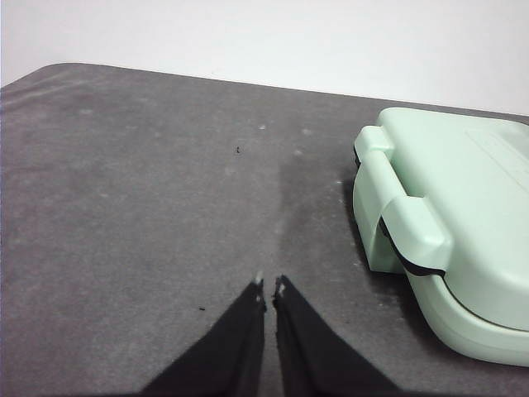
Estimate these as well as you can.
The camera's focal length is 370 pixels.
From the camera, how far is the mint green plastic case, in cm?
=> approximately 24.5 centimeters
